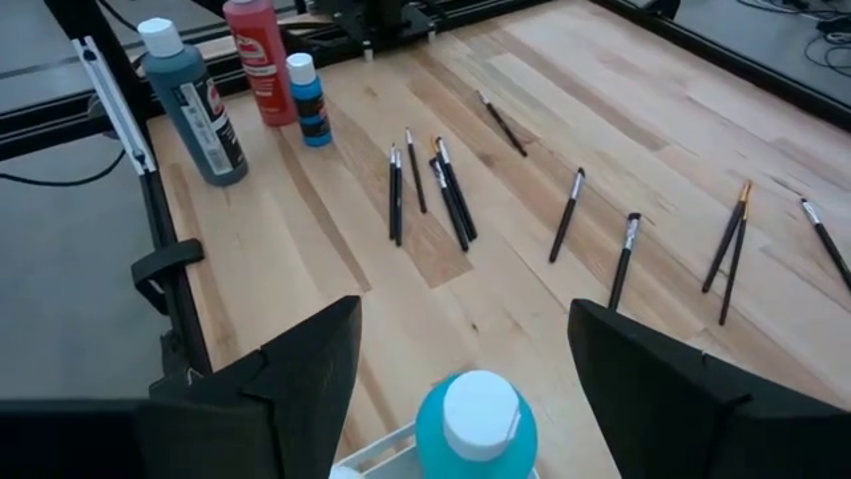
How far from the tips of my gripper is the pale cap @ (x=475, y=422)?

2.3 inches.

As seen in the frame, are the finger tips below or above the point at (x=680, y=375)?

Above.

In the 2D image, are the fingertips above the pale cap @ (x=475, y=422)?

Yes.

